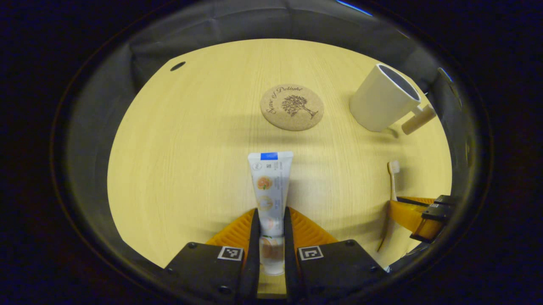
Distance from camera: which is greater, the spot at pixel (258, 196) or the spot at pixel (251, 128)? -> the spot at pixel (251, 128)
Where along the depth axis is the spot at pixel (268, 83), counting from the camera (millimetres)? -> 212 mm
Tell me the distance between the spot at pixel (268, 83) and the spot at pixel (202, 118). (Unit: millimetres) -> 135 mm
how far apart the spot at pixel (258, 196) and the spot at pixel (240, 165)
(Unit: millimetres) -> 67 mm
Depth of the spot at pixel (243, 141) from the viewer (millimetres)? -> 176 mm
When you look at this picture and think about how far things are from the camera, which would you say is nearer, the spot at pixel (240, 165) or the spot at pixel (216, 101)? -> the spot at pixel (240, 165)
